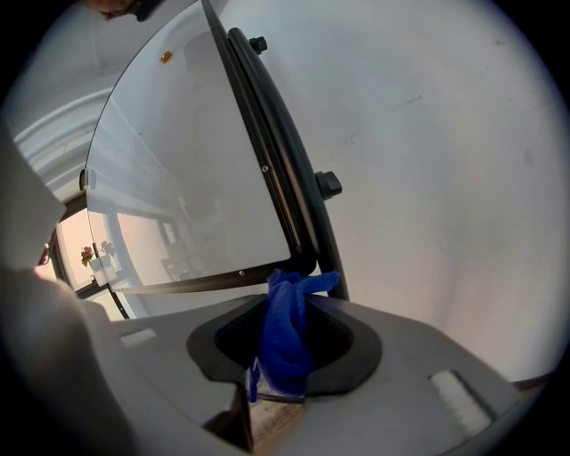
1. How far away does the spot at pixel (x=316, y=194) sit from the point where this was shot?
95 mm
2. I'd like the distance from the camera to the cloth.
78 mm
